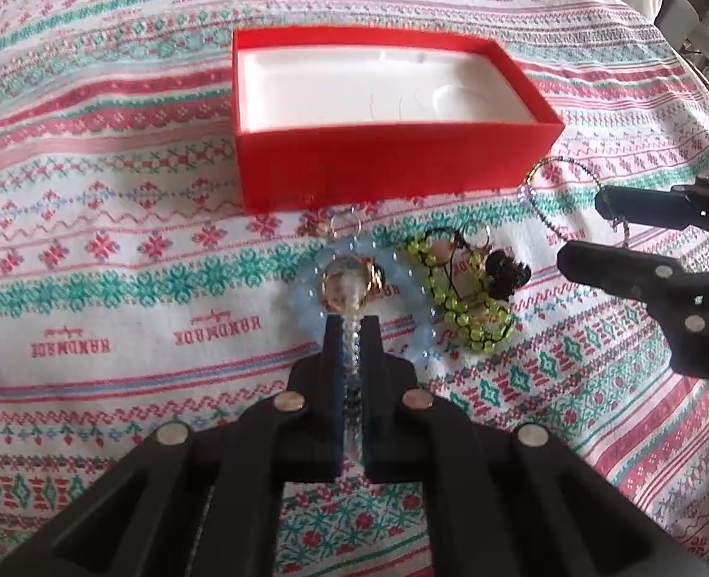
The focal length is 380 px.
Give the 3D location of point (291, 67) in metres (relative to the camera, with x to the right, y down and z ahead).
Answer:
(-0.036, -0.123, 0.183)

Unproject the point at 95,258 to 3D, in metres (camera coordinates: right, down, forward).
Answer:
(-0.122, -0.010, 0.147)

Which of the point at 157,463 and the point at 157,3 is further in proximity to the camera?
the point at 157,3

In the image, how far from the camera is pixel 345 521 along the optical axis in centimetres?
13.0

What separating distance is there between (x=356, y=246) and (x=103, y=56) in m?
0.234

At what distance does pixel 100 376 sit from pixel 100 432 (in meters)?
0.025

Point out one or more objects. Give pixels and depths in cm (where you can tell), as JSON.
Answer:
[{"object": "clear bead bracelet", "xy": [353, 368]}, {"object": "red box", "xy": [397, 161], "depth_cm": 17.3}, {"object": "yellow-green bead bracelet", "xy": [473, 320]}]

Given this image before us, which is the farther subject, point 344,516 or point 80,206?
point 80,206

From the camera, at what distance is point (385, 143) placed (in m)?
0.159

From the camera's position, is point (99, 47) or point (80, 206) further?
point (99, 47)

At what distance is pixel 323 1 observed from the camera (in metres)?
0.273

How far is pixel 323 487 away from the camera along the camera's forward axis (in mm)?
136

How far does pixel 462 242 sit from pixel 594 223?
0.119 meters

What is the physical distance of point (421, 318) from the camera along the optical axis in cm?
17.8

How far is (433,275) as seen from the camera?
186 millimetres

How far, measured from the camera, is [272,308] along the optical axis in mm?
166

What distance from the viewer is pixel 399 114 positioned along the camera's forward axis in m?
0.184

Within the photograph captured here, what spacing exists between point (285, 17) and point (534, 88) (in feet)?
0.652
